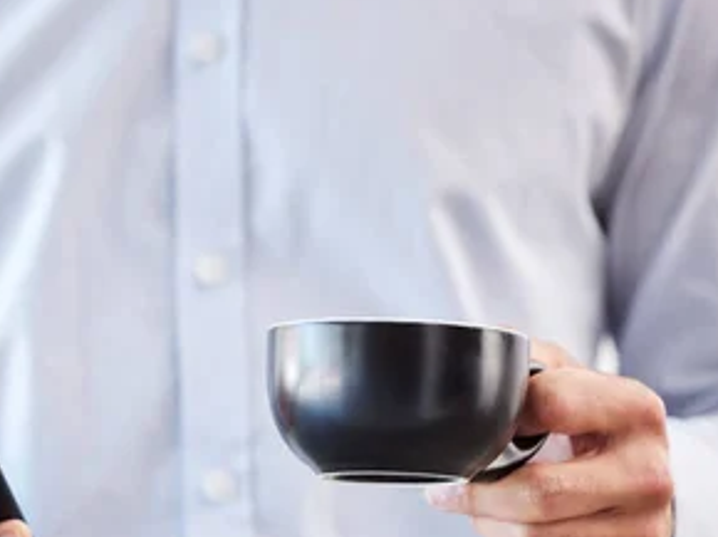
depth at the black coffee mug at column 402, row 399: 86.6 centimetres
